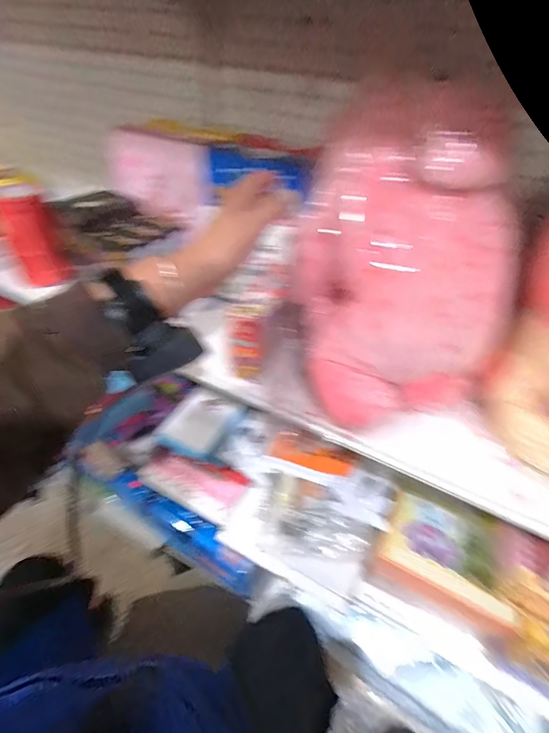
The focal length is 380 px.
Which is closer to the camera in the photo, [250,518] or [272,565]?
[272,565]

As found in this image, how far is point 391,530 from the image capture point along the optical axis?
60.3cm

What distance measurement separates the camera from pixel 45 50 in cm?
76.0

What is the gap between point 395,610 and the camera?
607mm

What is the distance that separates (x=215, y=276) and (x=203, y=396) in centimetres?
45.7

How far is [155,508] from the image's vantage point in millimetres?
996

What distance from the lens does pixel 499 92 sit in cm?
41.2

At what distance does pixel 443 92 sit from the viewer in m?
0.401

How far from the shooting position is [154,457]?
74.2cm

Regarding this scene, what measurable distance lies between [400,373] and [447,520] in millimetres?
344

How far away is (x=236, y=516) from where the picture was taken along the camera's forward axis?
0.676 m

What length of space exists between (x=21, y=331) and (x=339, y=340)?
0.919 ft

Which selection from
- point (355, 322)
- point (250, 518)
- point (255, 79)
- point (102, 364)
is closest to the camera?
point (102, 364)

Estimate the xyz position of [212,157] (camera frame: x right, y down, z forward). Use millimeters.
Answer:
(-85, -287, 515)

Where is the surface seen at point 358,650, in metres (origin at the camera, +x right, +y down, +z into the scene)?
(0.145, 0.489, 0.645)

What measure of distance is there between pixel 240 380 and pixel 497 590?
0.448 m

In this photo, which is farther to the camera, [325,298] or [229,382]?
[229,382]

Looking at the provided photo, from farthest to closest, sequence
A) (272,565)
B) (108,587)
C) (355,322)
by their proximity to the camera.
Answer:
(108,587)
(272,565)
(355,322)

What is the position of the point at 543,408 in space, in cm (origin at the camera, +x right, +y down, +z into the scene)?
(27.9, 4.3, 38.9)

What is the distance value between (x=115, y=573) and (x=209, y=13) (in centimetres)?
126.9

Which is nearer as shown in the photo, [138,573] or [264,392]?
[264,392]

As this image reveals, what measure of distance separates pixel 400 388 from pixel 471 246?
16.0 centimetres

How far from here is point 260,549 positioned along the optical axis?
0.618 metres
